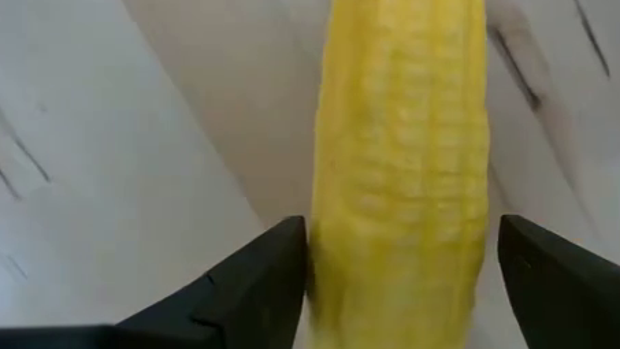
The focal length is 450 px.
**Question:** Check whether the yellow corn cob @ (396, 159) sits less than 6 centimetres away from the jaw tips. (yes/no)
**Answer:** Yes.

